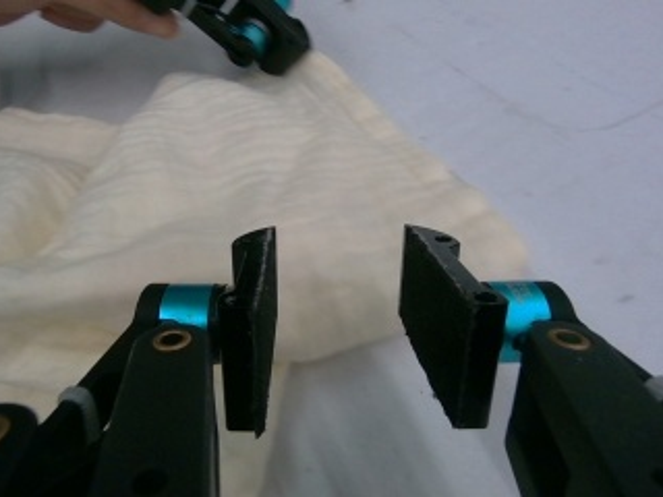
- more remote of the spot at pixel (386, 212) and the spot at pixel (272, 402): the spot at pixel (386, 212)
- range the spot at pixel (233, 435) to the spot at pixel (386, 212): 9.1 cm
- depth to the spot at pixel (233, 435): 13.3 cm
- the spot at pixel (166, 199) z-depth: 16.7 cm
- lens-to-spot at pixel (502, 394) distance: 12.1 cm
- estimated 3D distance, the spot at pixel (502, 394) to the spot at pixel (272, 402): 6.6 cm
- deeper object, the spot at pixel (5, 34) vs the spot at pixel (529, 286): the spot at pixel (5, 34)
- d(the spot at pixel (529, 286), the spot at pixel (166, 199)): 13.1 cm
